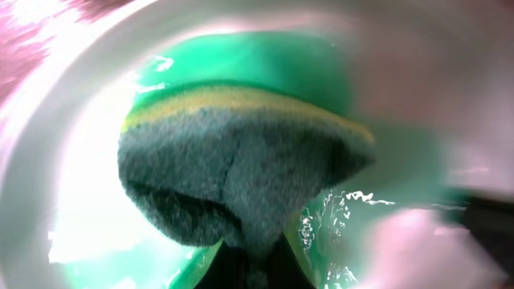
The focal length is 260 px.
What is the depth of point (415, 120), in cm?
10.1
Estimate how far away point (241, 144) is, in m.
0.09
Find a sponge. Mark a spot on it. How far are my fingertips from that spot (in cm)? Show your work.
Where the fingertips would meet: pixel (254, 237), depth ≈ 9.5 cm
Sponge: pixel (239, 140), depth ≈ 8.5 cm
Forward = object depth − fingertip depth = 8.5 − 9.5 = -1.0 cm
Right of the fingertips ≈ -0.5 cm
Down from the fingertips ≈ -3.5 cm
Straight-line distance = √(forward² + right² + down²) = √((-1.0)² + (-0.5)² + (-3.5)²) = 3.7 cm
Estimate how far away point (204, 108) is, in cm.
8.4
